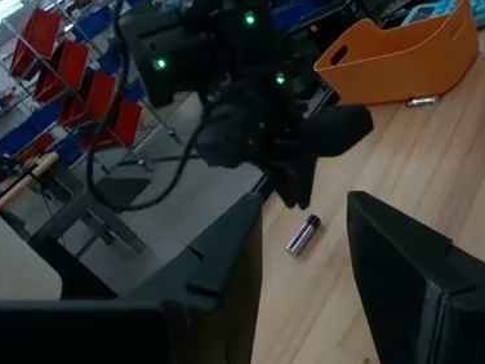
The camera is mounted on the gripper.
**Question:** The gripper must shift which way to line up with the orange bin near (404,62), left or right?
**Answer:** Right for the orange bin near (404,62).

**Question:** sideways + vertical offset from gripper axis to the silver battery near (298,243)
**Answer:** It's 28 millimeters to the right and 197 millimeters down in the gripper's frame.

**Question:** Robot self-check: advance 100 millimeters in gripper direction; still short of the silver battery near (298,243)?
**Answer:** yep

